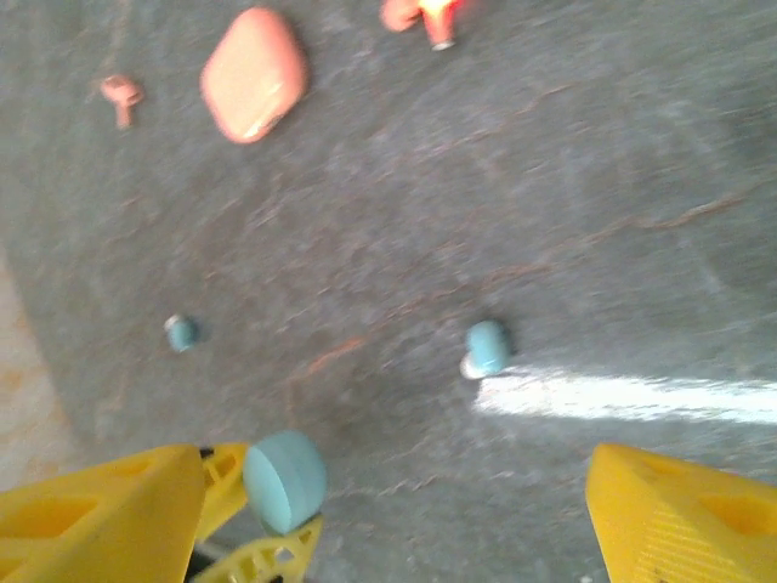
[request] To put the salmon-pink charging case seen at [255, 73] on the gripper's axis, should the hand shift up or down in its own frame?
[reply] up
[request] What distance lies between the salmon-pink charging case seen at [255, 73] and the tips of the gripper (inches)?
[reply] 7.6
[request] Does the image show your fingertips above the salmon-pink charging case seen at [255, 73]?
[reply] no
